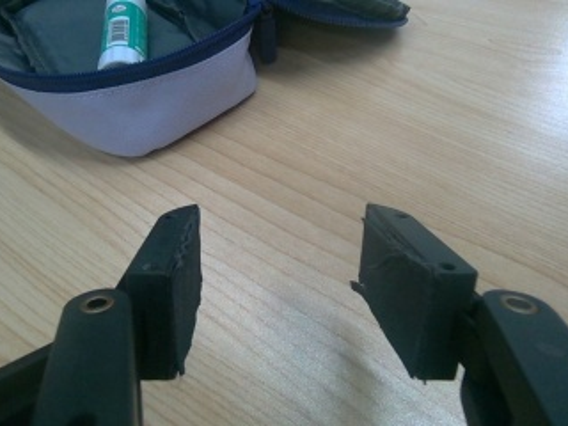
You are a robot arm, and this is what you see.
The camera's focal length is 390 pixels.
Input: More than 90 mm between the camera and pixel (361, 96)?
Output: Yes
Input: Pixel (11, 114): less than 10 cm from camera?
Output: No
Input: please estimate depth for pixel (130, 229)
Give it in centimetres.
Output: 15.7 cm
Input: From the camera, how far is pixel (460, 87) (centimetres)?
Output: 20.8 cm
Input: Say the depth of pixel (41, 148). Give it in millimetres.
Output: 190 mm
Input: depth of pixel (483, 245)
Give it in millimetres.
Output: 149 mm
